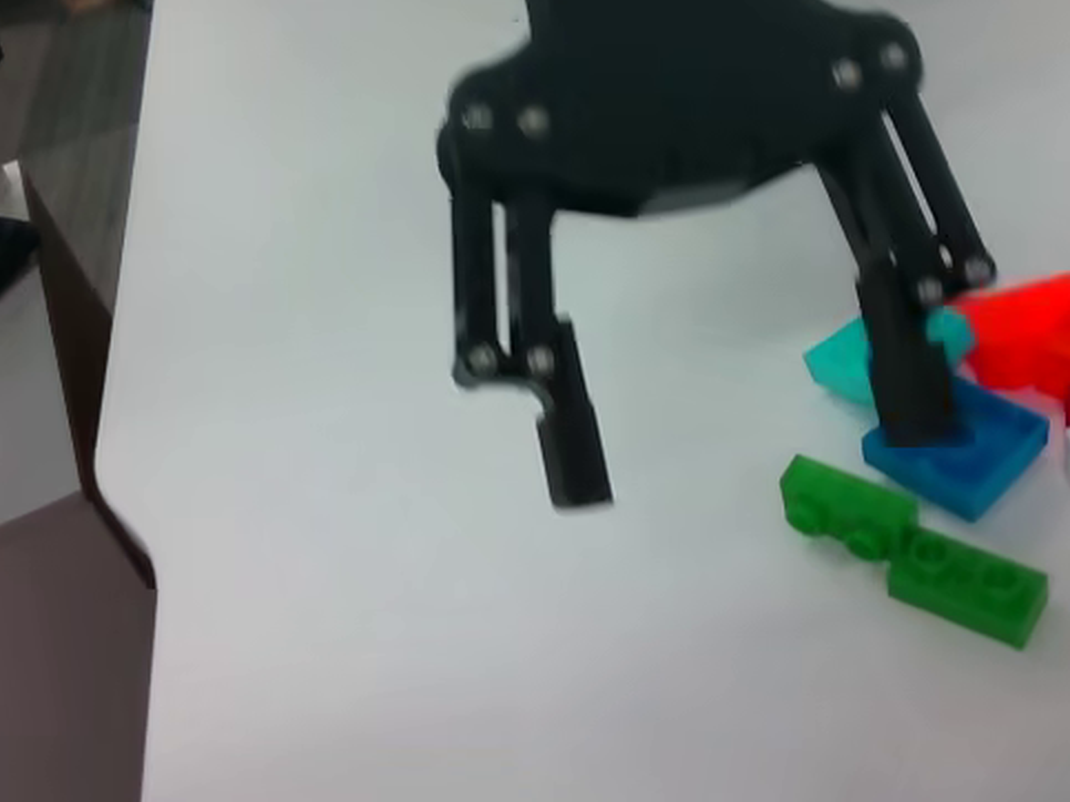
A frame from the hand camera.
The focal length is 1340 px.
Operator: Report the point-to-point distance between the blue block at column 969, row 470 and the green block at column 993, row 597. (Unit: centimetres) Roughly is fine. Spell it out.
Robot: Four centimetres
Operator: Is the green block at column 993, row 597 more than 3 centimetres wide, edge to edge? Write 1 for yes and 0 for no.
Robot: 0
Operator: Say the depth of the blue block at column 969, row 470. (Unit: centimetres) Roughly is fine. Spell it out.
Robot: Thirty-three centimetres
